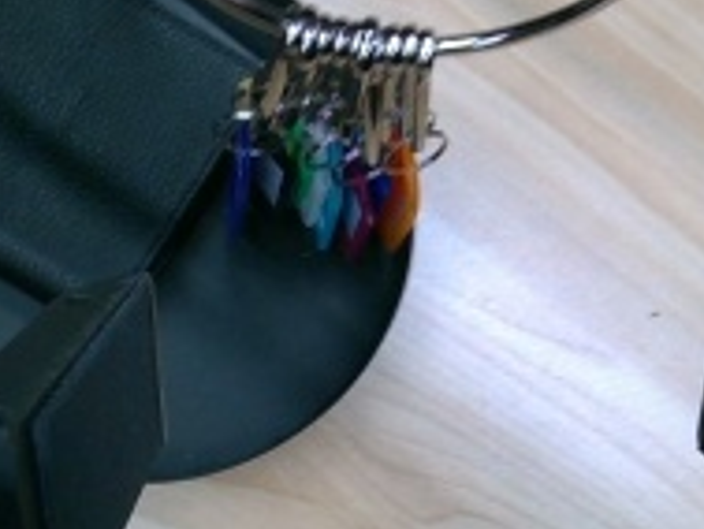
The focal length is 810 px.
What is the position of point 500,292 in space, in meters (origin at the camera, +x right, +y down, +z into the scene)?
(0.050, 0.010, 0.272)

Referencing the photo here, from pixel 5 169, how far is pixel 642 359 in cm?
21.7

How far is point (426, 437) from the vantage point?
257 millimetres

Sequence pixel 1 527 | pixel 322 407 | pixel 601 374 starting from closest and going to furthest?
pixel 1 527 < pixel 322 407 < pixel 601 374

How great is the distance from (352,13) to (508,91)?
0.202ft

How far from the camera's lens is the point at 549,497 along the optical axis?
0.848ft

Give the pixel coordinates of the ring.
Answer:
(363, 39)

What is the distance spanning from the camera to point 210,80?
0.270m

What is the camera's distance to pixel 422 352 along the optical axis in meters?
0.264

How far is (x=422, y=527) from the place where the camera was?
0.250 metres

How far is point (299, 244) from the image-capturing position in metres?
0.262

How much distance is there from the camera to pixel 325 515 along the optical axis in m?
0.247

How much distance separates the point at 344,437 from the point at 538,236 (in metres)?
0.096

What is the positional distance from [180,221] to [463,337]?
0.098m

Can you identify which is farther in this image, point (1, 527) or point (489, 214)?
point (489, 214)

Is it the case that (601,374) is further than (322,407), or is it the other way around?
(601,374)

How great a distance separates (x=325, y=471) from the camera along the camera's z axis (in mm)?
250

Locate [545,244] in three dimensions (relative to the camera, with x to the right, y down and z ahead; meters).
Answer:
(0.067, -0.007, 0.278)
